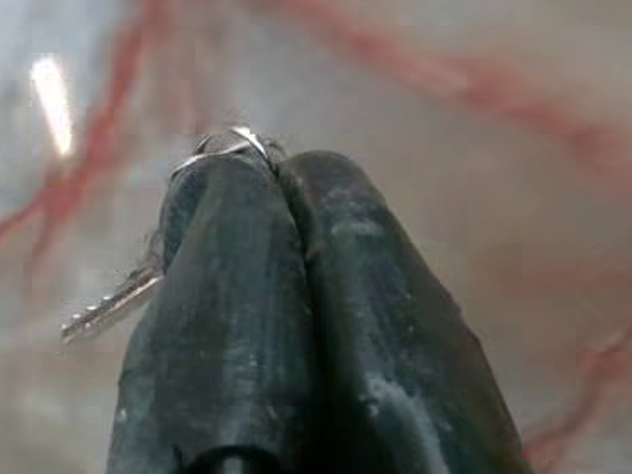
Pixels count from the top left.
Distance of the spot at pixel (321,330) from the lens, in cm? Return JSON.
Answer:
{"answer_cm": 6.4}
What's the z-distance of the spot at pixel (73,189) from the camera, in cm? Return JSON.
Answer:
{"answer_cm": 18.7}
Is the spot at pixel (595,39) set back farther from the camera than the spot at pixel (56,274)? Return JSON.
Answer:
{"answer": false}
Work out how far the spot at pixel (586,155) is from the camera's viewpoint. (in cm) Return JSON.
Answer:
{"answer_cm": 15.9}
Which sits further from the lens, the spot at pixel (609,303) or the spot at pixel (349,299)? Return JSON.
Answer:
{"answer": "spot at pixel (609,303)"}
